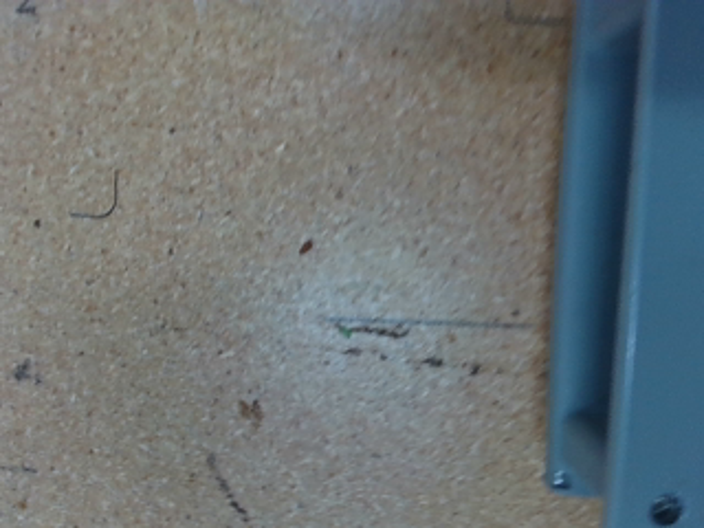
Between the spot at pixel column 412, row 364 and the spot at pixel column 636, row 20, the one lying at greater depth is the spot at pixel column 412, row 364.
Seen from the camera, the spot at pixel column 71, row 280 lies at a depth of 0.21 m.
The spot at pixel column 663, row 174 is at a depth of 0.13 m.
